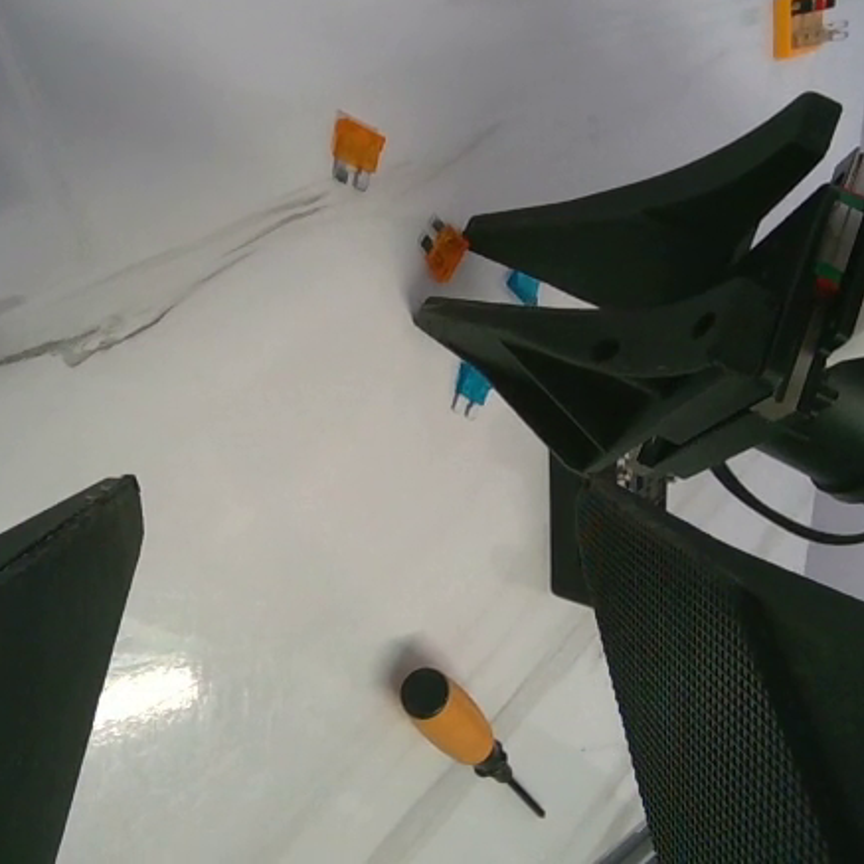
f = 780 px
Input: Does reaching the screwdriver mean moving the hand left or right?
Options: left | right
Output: right
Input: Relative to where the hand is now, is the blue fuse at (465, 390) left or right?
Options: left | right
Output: right
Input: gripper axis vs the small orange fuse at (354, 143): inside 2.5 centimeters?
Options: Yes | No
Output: Yes
